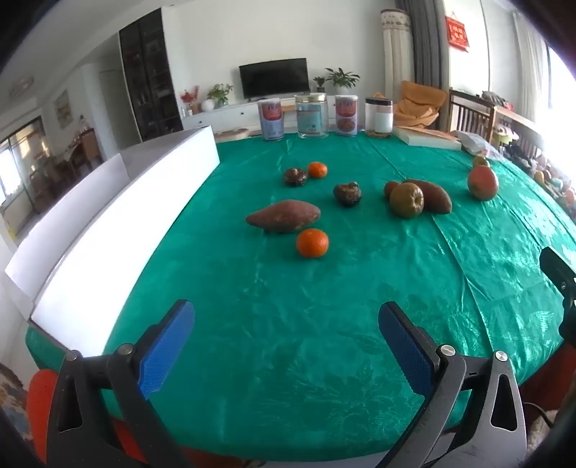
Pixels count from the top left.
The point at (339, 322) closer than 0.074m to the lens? No
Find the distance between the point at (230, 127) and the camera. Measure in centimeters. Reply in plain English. The z-distance from the camera to the point at (230, 127) is 263.8cm.
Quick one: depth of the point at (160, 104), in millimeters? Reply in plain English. The estimated depth of the point at (160, 104) from the camera is 2380mm.
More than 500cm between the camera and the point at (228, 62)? No
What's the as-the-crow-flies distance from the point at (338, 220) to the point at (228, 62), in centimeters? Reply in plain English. A straight line from the point at (338, 220) to the point at (228, 62) would be 308.6cm long.
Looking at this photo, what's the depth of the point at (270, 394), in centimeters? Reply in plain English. The range from the camera to the point at (270, 394) is 13.9cm.
